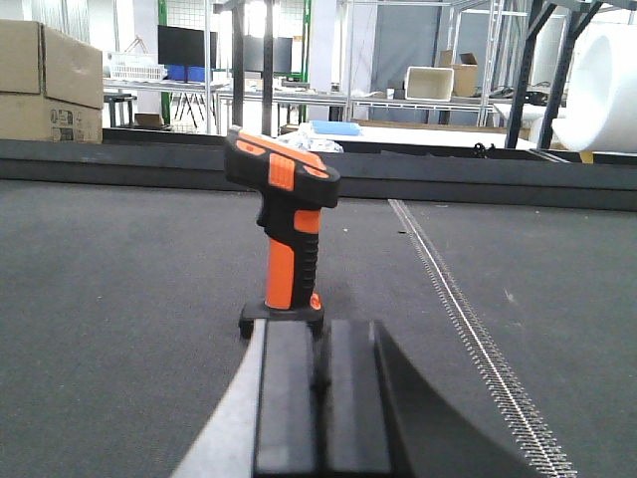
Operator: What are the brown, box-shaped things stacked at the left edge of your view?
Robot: They are cardboard boxes.
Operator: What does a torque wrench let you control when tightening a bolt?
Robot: The torque applied to it
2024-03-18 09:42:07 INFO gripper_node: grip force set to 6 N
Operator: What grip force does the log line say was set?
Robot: 6 N
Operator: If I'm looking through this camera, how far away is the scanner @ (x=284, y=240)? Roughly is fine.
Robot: 0.44m
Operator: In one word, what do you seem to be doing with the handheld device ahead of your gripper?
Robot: Reaching
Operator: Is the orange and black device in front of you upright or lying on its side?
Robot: It is standing upright on its base.
